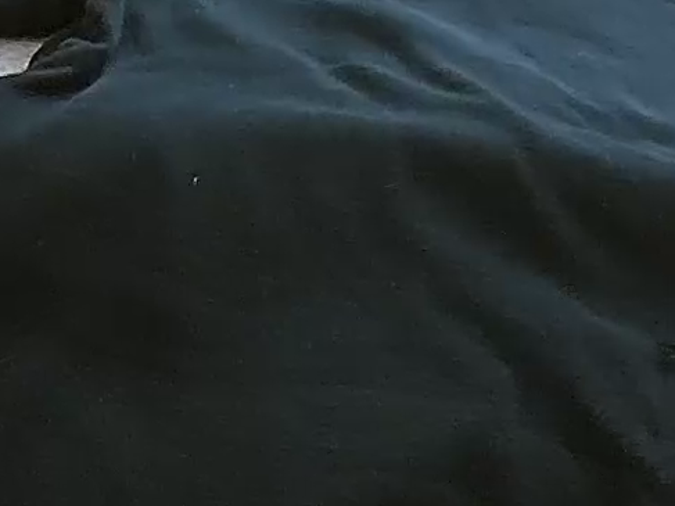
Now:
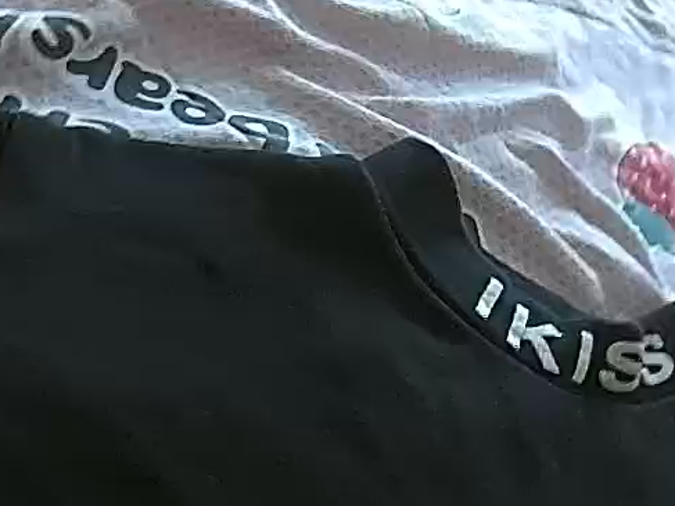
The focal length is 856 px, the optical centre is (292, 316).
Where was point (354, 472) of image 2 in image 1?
out of view
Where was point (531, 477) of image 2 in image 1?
out of view
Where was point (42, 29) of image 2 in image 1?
out of view
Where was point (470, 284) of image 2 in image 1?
out of view
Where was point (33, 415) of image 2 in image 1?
out of view
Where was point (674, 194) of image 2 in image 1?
out of view
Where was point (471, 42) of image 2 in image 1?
out of view
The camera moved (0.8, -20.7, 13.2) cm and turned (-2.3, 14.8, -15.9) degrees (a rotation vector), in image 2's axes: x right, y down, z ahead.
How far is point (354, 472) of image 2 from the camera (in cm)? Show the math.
Same point in image 1: out of view, so can't triangulate
Estimated depth: about 21.0 cm
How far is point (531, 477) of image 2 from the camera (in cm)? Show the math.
Same point in image 1: out of view, so can't triangulate
Estimated depth: about 23.7 cm
